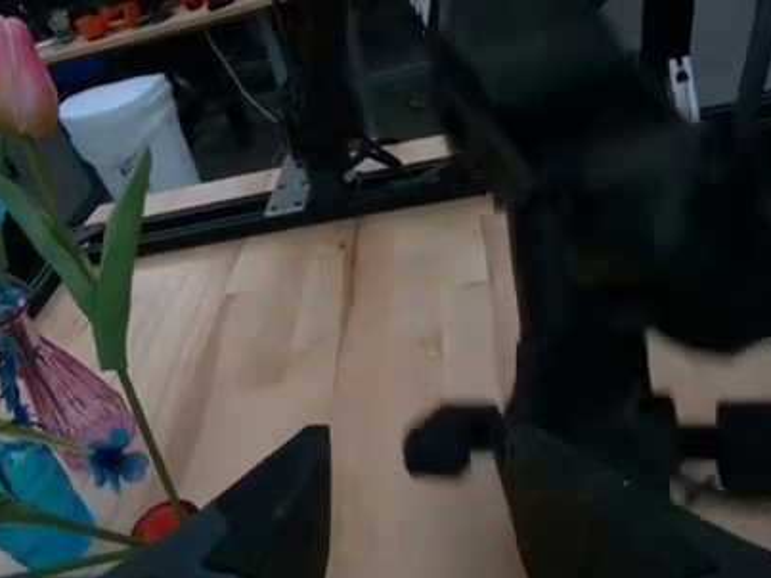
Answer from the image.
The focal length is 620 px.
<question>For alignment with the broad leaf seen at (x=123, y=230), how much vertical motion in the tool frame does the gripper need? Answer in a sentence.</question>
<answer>Moving 1.3cm up aligns it.</answer>
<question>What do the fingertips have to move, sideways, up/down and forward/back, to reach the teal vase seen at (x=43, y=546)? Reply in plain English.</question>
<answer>To get to the teal vase seen at (x=43, y=546): 23.7cm to the left, 21.9cm down and 25.8cm forward.</answer>
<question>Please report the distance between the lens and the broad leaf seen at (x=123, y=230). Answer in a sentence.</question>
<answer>I'd estimate 26.8cm.</answer>
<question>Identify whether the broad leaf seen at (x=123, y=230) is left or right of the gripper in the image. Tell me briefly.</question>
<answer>Left, judging by the image.</answer>
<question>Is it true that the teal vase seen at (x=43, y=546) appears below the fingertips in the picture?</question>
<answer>Yes.</answer>
